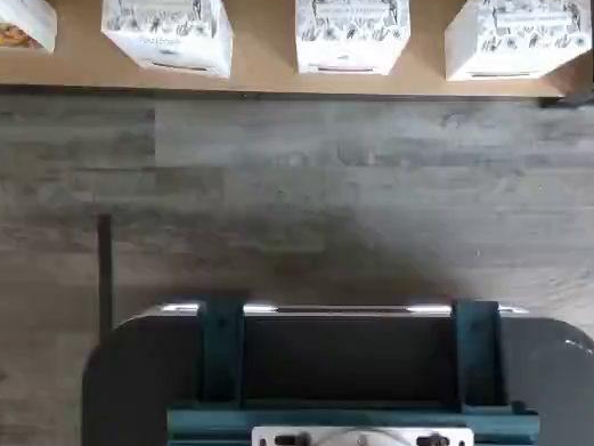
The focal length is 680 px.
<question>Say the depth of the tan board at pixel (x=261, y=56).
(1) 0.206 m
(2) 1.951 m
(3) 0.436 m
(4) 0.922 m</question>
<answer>(4)</answer>
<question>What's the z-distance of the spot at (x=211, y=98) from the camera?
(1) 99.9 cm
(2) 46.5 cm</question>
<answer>(1)</answer>
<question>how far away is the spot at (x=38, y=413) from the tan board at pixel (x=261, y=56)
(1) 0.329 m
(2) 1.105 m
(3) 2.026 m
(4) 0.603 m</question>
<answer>(4)</answer>
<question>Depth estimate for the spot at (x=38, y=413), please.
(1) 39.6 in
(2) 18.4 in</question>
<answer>(1)</answer>
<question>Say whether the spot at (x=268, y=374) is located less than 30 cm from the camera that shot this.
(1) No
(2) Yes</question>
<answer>(1)</answer>
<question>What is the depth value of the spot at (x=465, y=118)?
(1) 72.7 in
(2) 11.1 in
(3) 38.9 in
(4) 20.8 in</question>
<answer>(3)</answer>
